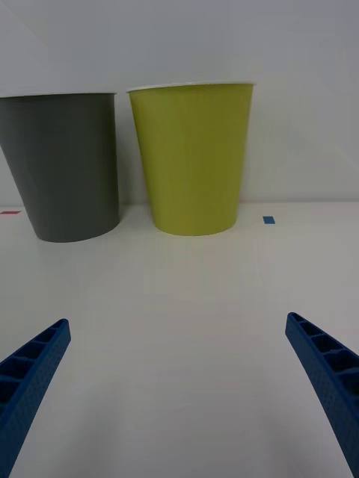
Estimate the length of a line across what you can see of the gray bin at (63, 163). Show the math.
Real size ≈ 22.6 cm
Edge pixels: (56, 95), (62, 241)
Apparent size = √((62 - 56)² + (241 - 95)²) = 146 px
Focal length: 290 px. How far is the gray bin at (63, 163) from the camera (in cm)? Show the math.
Depth = focal length · real size / apparent size = 290 · 22.6 / 146 = 44.9 cm
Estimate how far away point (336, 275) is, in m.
0.370
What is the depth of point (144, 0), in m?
0.487
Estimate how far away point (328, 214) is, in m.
0.558
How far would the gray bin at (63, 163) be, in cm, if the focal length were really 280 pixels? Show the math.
Depth = focal length · real size / apparent size = 280 · 22.6 / 146 = 43.3 cm
